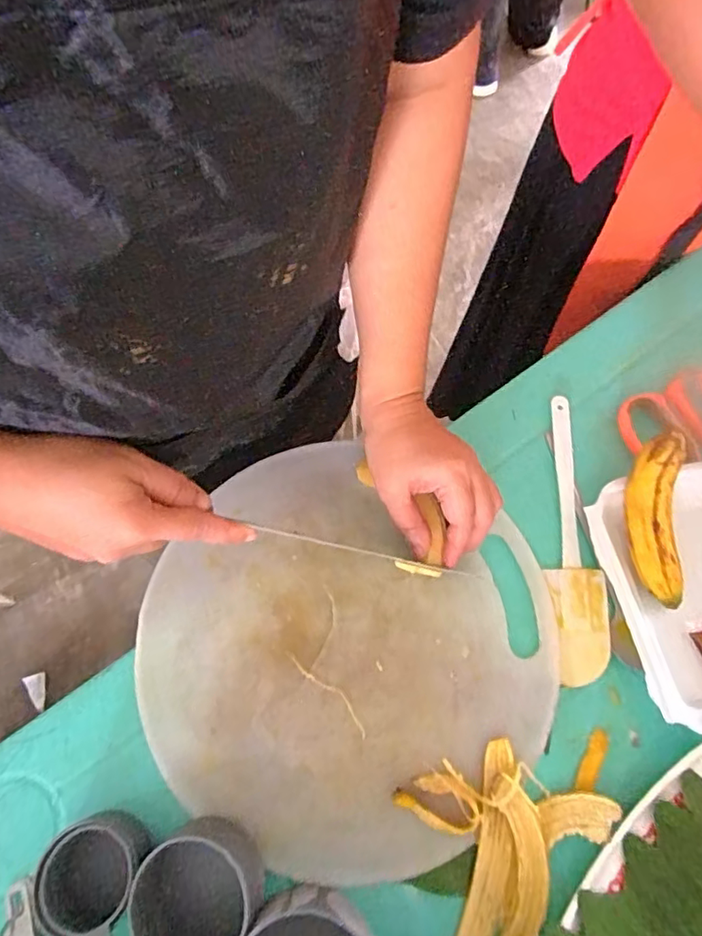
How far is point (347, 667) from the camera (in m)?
0.391
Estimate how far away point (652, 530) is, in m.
0.386
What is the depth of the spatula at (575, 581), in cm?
42.9
